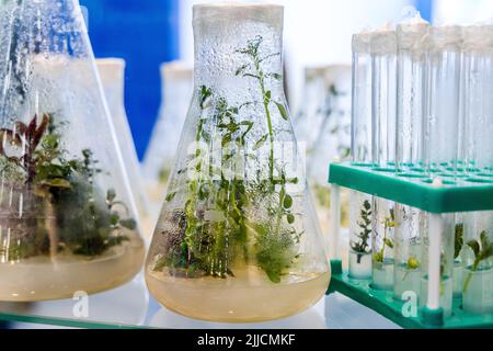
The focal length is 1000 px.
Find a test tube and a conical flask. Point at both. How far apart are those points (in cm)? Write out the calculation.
Test tube: at (409, 150), depth ≈ 50.4 cm
Conical flask: at (238, 183), depth ≈ 46.5 cm
Offset across the image ≈ 8.7 cm
Depth offset = 50.4 − 46.5 = 3.9 cm
Distance = √(offset across the image² + depth offset²) = √(8.7² + 3.9²) = 9.5 cm
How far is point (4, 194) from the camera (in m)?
0.493
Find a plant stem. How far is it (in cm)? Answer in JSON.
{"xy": [268, 119], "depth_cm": 47.9}
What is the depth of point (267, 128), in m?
0.476
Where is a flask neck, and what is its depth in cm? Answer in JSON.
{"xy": [239, 57], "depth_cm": 47.8}
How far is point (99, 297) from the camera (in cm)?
51.5
